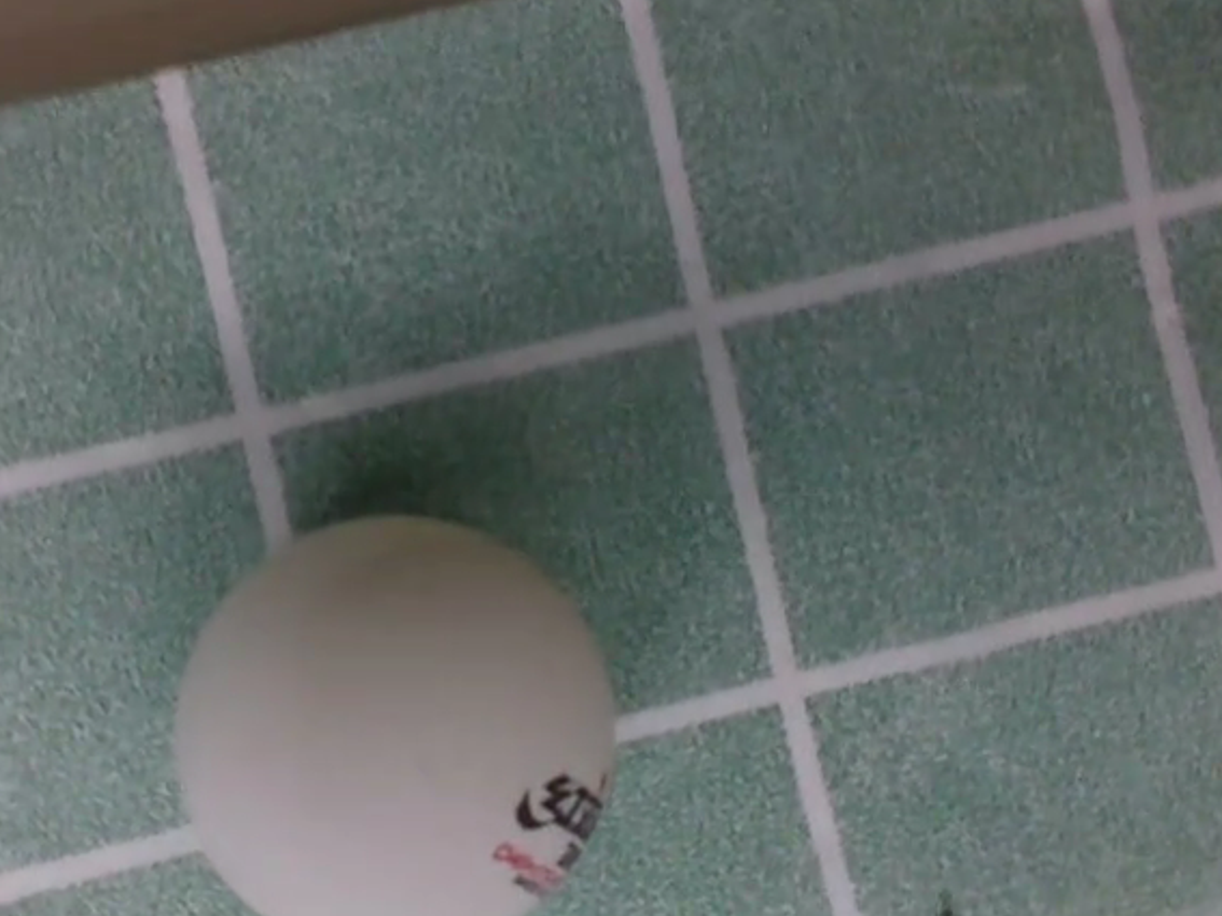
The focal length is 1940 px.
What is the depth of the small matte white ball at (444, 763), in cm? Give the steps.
Real size ≈ 3.8 cm
Edge pixels: (199, 640), (588, 835)
Size in the image = √((588 - 199)² + (835 - 640)²) = 435 px
Depth = focal length × real size / size in the image = 1940 × 3.8 / 435 = 16.9 cm
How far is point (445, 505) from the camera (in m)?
0.200
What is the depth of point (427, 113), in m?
0.199
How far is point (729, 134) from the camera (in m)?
0.203
